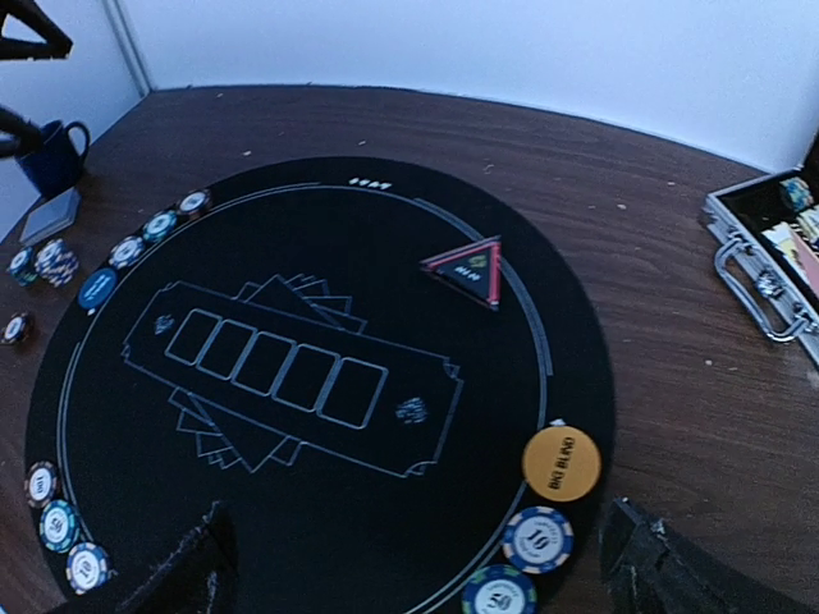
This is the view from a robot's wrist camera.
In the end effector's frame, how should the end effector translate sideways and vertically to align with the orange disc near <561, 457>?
Right: 8.6 cm / down: 9.6 cm.
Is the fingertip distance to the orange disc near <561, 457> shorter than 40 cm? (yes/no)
Yes.
